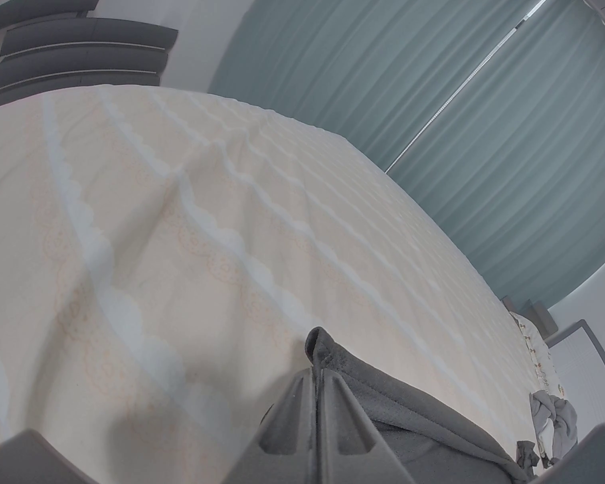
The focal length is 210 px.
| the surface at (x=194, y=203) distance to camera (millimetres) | 145 |
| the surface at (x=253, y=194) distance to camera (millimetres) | 193 |
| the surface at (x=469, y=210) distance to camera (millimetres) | 1067 |
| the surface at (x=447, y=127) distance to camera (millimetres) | 976 |
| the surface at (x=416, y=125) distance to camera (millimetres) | 1054 |
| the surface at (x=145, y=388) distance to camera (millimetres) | 58 |
